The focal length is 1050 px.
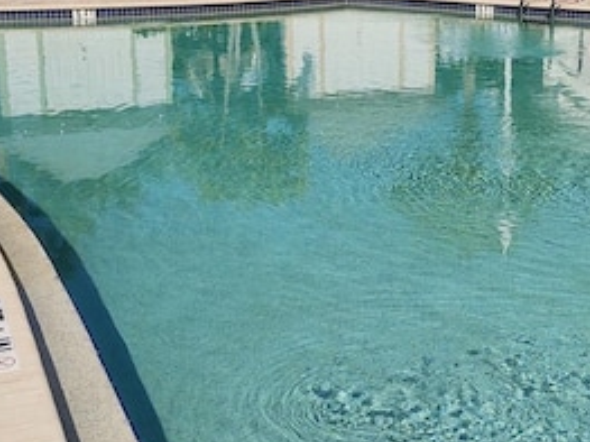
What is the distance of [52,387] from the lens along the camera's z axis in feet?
14.8

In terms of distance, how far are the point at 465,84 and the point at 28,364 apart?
27.9ft

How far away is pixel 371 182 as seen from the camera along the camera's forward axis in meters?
8.11

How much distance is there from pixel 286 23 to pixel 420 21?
228 cm

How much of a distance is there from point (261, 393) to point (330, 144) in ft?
15.6

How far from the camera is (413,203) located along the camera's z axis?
7581 millimetres

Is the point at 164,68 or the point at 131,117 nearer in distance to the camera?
the point at 131,117

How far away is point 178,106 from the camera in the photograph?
1107 cm

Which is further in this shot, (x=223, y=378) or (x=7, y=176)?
(x=7, y=176)

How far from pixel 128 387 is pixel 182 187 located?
3.29 metres

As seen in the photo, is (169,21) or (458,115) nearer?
(458,115)

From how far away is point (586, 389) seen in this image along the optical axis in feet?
15.7

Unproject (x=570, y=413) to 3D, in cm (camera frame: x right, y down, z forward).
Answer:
(120, 83, 456)

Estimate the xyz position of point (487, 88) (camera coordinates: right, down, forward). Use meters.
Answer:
(2.19, -1.50, 11.72)

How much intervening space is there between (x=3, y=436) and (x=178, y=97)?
802 centimetres

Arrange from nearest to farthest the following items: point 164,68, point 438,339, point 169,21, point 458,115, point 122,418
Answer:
point 122,418
point 438,339
point 458,115
point 164,68
point 169,21

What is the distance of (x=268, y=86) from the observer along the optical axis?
1210cm

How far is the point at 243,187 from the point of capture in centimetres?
812

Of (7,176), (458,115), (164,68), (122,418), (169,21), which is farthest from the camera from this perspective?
(169,21)

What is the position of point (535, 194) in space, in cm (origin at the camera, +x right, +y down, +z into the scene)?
(179, -20, 773)

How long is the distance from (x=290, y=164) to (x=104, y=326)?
333cm

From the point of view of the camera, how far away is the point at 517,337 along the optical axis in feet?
17.5

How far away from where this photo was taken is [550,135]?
950 cm
